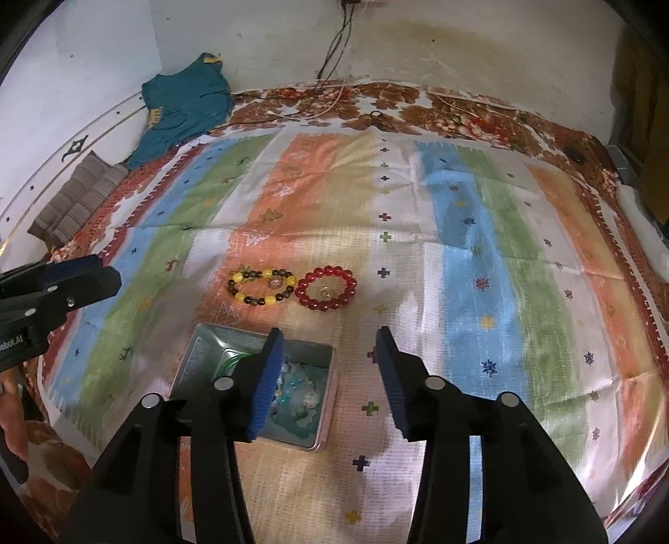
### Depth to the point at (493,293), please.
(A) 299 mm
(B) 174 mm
A

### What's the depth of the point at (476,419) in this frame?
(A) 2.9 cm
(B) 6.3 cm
B

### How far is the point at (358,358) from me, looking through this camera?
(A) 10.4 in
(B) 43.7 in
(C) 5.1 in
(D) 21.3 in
A

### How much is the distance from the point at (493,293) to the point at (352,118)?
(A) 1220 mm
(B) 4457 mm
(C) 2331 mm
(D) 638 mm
D

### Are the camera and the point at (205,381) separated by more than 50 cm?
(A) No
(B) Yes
A

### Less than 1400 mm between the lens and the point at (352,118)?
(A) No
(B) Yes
B

